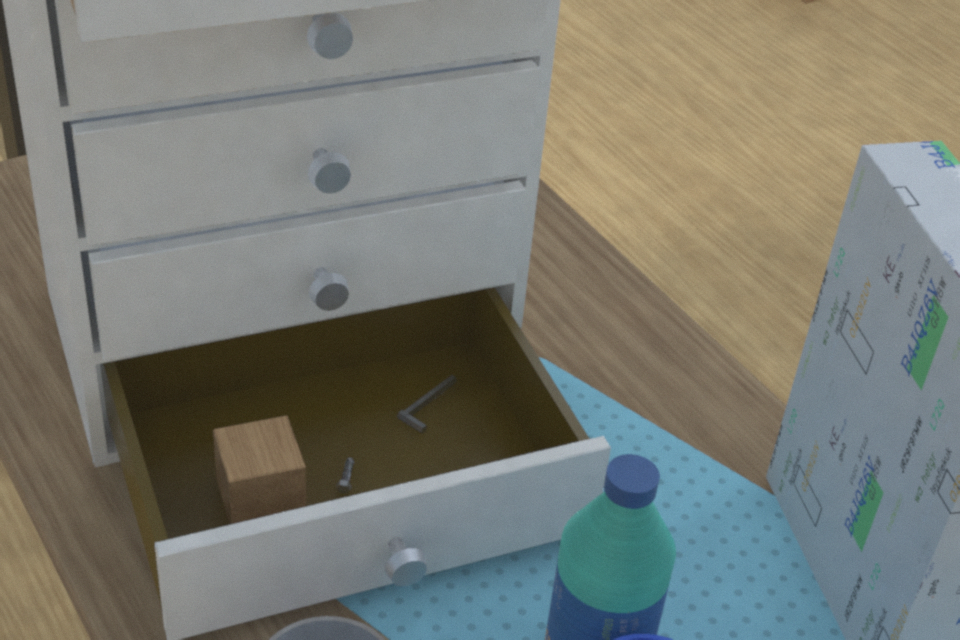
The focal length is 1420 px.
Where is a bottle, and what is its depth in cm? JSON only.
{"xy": [614, 560], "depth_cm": 80.5}
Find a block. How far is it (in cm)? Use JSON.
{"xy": [259, 469], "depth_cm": 96.2}
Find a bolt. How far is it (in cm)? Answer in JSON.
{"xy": [346, 476], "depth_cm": 102.4}
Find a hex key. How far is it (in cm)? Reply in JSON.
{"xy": [422, 403], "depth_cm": 109.1}
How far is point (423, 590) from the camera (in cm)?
97.6
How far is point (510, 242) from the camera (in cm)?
104.1
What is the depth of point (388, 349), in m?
1.128
